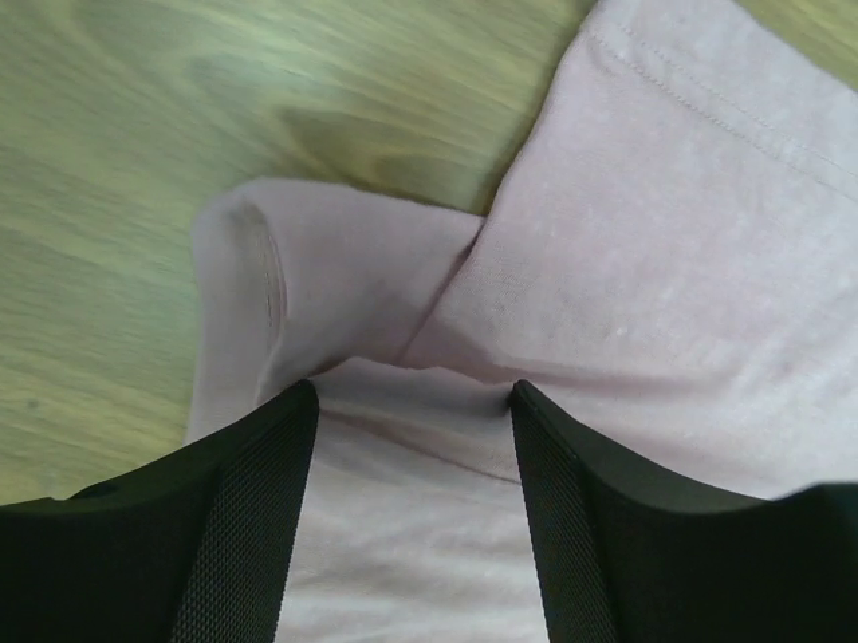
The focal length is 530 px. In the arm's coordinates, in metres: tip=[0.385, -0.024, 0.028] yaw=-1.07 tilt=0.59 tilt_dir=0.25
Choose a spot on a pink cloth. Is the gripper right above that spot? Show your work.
Pink cloth: pixel (660, 268)
Going straight down, the gripper lands at: (409, 377)
Error right in the image ≈ 0.079 m
Error up in the image ≈ 0.028 m
Image right, in the arm's axes = (cos(yaw), sin(yaw)) = (cos(-1.07), sin(-1.07)) = (0.480, -0.877)
Image up, in the arm's axes = (-sin(yaw), cos(yaw)) = (0.877, 0.480)
Move = error right × image right + error up × image up = 0.079 × (0.480, -0.877) + 0.028 × (0.877, 0.480) = (0.062, -0.056) m
New position = tip + move = (0.385, -0.024) + (0.062, -0.056) = (0.447, -0.080) m
Length of the move = √(0.062² + (-0.056)²) = 0.084 m
Lined up (within 0.02 m)? 0.084 ≥ 0.02, so no
